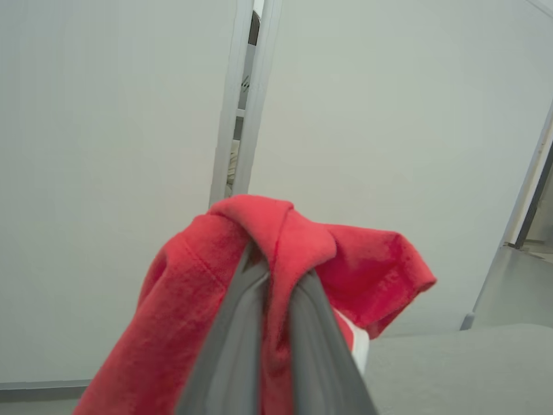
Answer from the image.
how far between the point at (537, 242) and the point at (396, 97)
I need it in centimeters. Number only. 403.5
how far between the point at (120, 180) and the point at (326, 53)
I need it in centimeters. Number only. 51.5
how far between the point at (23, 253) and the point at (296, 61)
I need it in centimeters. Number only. 70.2
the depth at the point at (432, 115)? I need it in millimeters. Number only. 768
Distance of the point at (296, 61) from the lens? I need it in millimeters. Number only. 625
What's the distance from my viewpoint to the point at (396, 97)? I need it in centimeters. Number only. 72.2
